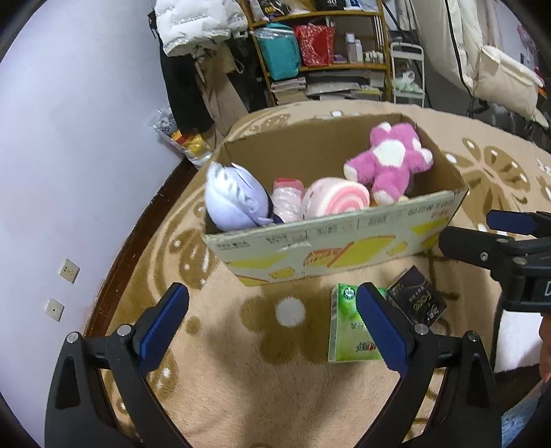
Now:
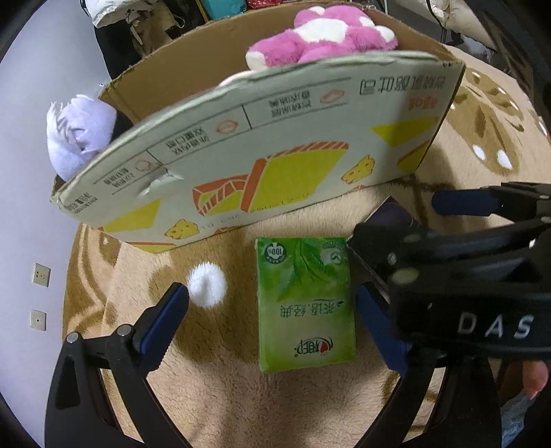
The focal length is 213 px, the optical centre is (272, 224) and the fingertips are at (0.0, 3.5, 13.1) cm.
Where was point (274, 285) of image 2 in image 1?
[348, 311]
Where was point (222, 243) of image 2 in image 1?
[304, 285]
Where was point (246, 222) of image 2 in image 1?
[323, 273]
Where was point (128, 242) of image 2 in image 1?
[238, 275]
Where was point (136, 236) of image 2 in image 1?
[249, 272]
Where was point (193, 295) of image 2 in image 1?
[279, 318]
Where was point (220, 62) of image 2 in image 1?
[310, 150]
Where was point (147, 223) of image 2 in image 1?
[266, 265]
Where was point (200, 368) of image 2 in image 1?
[278, 368]
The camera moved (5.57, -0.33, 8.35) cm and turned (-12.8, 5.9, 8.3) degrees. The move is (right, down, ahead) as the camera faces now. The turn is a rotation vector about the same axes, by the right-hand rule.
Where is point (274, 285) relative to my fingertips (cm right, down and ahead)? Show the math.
Same point in image 1: (348, 311)
Lens distortion: too large to triangulate
Depth ≈ 10.6 cm
Right of the camera = (x − centre x) × depth ÷ focal length = (274 − 272) × 10.6 ÷ 213 = 0.1 cm
Down from the camera = (y − centre y) × depth ÷ focal length = (285 − 224) × 10.6 ÷ 213 = 3.0 cm
Offset = (right, down, depth) − fingertips = (0.1, 3.0, 10.6) − (0.0, 3.5, 13.1) = (0.1, -0.5, -2.5) cm
If I closed now, would that point be between the fingertips? yes
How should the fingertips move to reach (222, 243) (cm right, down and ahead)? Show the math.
Same point in image 1: (304, 285)
Lens distortion: small
Without the rotation = (304, 285) rotated by (12.8, -5.9, -8.3) degrees = (286, 232)
Shift in x = 286 − 222 = 64 px
Pixels from centre = 286 − 272 = 14 px
Depth = (focal length × move right − pixels from centre × move ahead) ÷ shift = (213 × 5.57 − 14 × 8.35) ÷ 64 = (1186.41 − 116.9) ÷ 64 = 1069.51 ÷ 64 = 16.7 cm
Right of the camera = (x − centre x) × depth ÷ focal length = (222 − 272) × 16.7 ÷ 213 = -3.9 cm
Down from the camera = (y − centre y) × depth ÷ focal length = (243 − 224) × 16.7 ÷ 213 = 1.5 cm
Offset = (right, down, depth) − fingertips = (-3.9, 1.5, 16.7) − (0.0, 3.5, 13.1) = (-3.9, -2.0, 3.6) cm
If I closed now, would that point be between the fingertips? no
